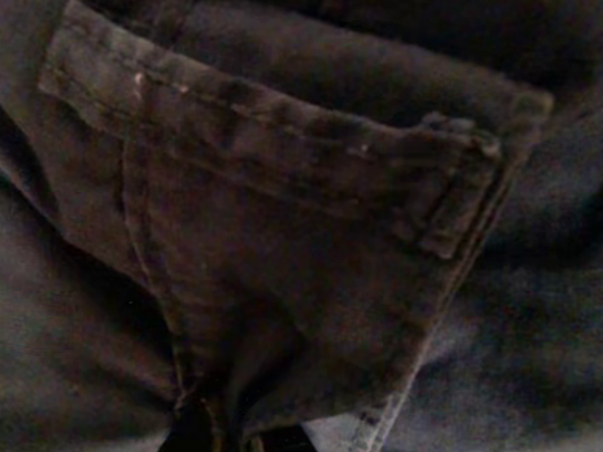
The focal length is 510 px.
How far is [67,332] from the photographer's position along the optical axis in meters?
0.103

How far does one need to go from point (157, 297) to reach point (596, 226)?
8.3 centimetres

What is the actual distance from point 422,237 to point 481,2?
3.9 centimetres

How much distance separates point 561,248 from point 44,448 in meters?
0.118

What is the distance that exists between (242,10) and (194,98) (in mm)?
17

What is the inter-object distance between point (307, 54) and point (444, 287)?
0.147 ft

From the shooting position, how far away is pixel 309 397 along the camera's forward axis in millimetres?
89

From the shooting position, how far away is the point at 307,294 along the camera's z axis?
91 mm

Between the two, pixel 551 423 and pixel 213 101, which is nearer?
pixel 213 101

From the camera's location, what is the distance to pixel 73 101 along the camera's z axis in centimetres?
8.6

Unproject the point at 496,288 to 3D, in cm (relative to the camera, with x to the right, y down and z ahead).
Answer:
(3.7, 1.2, 10.1)

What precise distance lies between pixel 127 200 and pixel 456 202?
0.057m

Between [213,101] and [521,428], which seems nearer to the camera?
[213,101]

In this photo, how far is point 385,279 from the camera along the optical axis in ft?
0.291

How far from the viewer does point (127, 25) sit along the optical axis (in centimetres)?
8.4

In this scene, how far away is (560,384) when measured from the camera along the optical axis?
0.344 feet

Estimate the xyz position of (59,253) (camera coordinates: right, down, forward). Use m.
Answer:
(-0.051, 0.006, 0.100)

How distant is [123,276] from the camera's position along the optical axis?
0.332 feet

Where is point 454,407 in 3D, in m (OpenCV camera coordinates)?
(0.030, 0.037, 0.106)

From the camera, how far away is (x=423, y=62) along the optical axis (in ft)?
0.268
